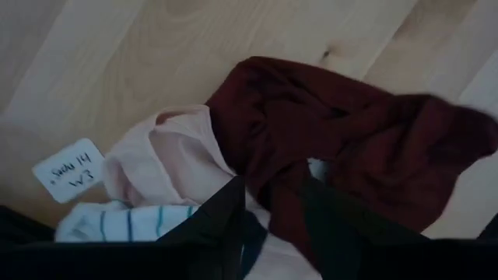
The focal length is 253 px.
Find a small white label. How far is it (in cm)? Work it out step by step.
Location: (70, 169)
Edges: (45, 187), (101, 154)
Size in the image = √((101 - 45)² + (187 - 154)²) = 65 px
Real size ≈ 5.3 cm
Depth = focal length × real size / size in the image = 253 × 5.3 / 65 = 20.6 cm
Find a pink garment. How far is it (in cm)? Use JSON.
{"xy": [179, 156], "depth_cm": 17.6}
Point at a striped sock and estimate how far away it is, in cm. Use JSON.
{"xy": [123, 221], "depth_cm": 16.9}
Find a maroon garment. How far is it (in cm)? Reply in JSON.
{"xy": [281, 198], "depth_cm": 18.3}
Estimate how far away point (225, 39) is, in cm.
19.5
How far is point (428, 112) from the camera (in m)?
0.21
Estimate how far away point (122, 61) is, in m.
0.19
